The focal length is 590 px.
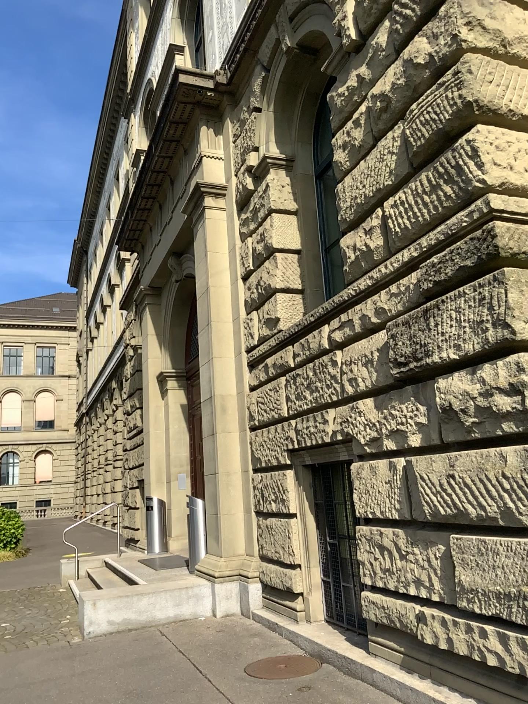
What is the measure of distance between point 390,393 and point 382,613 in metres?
1.66

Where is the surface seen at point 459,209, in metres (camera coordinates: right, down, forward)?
(1.32, -0.91, 3.94)

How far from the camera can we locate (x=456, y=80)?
13.0ft

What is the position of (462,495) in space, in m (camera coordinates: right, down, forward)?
(1.23, 0.93, 3.63)

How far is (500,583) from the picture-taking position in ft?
10.8

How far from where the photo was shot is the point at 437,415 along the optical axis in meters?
3.96

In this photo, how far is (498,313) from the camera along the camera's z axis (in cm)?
346

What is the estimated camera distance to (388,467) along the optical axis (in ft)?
14.7

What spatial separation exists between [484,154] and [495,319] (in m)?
1.11

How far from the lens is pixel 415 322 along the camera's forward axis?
13.7 ft

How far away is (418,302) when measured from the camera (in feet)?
13.7

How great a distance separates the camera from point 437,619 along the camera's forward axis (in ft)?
12.6

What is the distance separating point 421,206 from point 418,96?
2.63ft

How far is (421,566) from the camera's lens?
401cm

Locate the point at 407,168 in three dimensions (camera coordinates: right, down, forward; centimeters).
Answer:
(110, -134, 447)
